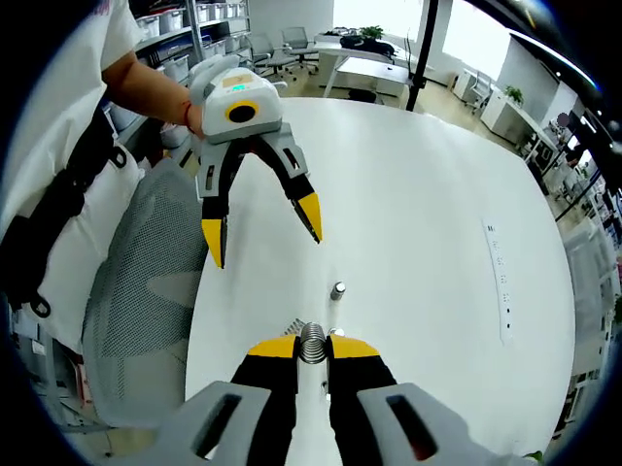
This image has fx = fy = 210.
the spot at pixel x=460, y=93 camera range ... 254.3 cm
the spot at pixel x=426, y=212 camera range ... 36.8 cm
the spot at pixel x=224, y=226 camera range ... 19.1 cm
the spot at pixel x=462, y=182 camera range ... 41.7 cm
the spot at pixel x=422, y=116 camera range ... 56.4 cm
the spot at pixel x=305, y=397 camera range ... 22.7 cm
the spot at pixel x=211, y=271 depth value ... 30.9 cm
